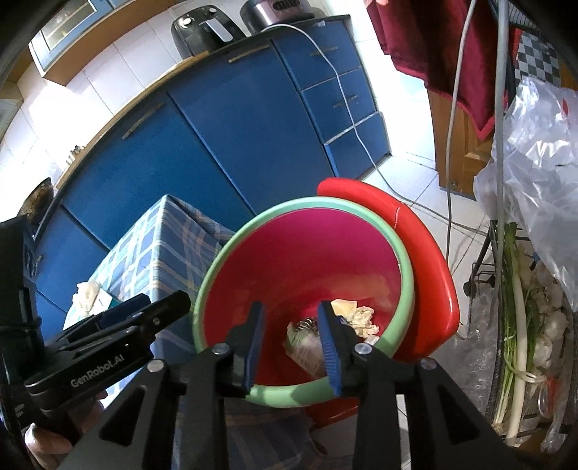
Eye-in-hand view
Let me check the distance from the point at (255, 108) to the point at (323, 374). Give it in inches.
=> 29in
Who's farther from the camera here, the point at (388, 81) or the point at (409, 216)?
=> The point at (388, 81) is the more distant one.
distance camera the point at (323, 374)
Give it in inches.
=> 12in.
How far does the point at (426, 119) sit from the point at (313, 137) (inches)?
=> approx 20in
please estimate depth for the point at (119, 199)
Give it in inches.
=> It's 20in away.
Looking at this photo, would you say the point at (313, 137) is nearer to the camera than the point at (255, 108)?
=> no
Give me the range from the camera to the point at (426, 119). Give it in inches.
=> About 27in from the camera.
